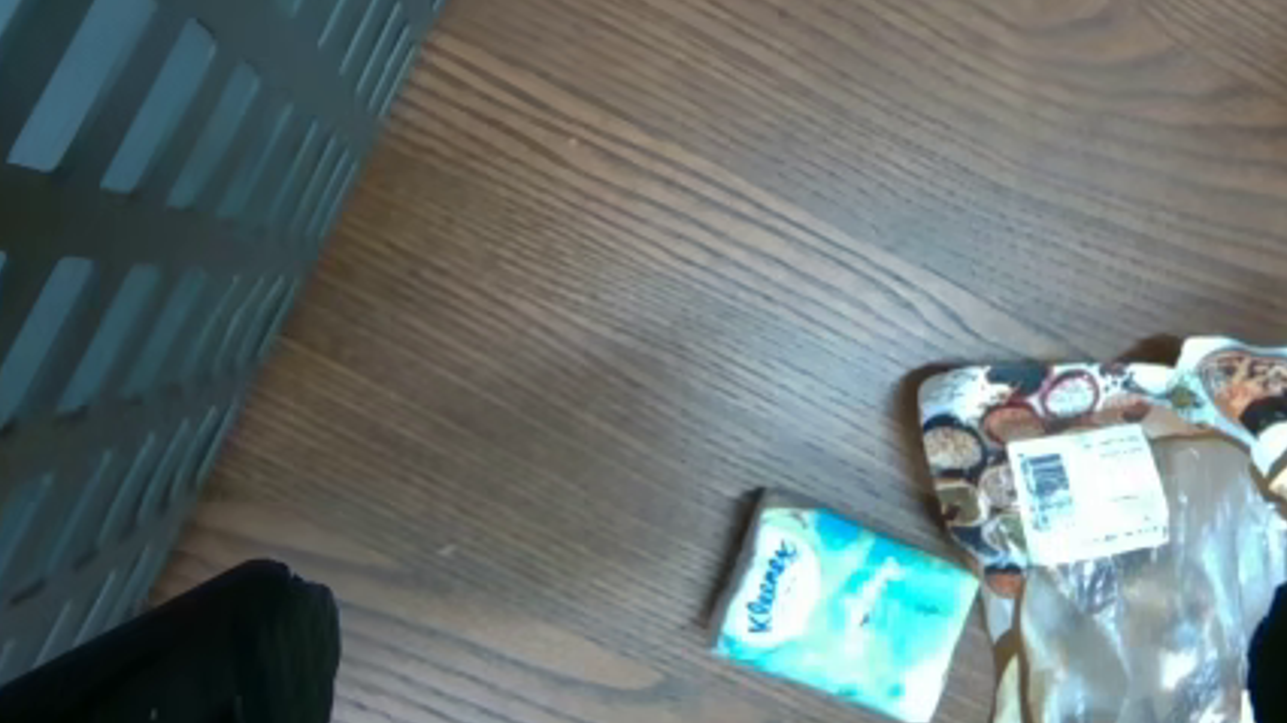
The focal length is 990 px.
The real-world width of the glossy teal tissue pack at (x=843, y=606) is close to 0.051 meters.
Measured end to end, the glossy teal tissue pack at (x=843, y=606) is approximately 0.076 meters.
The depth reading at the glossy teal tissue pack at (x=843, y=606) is 0.309 meters.
